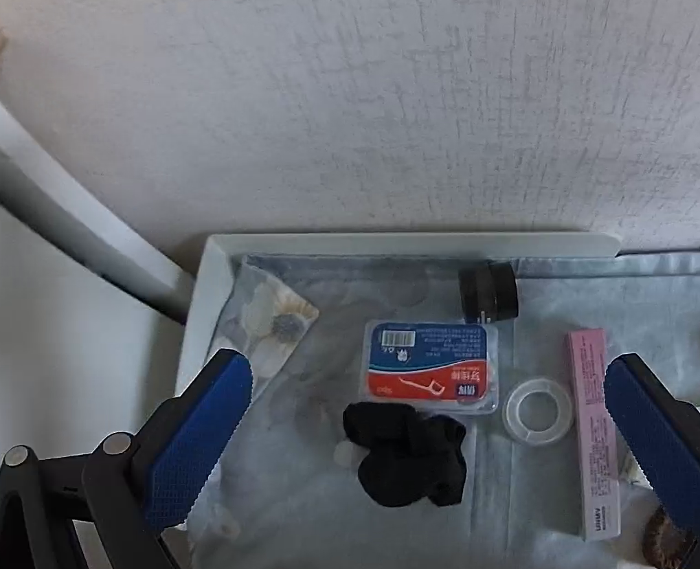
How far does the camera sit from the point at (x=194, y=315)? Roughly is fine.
264 mm.

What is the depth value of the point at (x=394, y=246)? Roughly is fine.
255 mm.

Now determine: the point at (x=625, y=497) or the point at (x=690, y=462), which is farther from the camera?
The point at (x=625, y=497).

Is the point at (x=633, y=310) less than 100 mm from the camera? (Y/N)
N.

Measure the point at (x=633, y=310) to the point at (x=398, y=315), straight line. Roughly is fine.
147 mm.

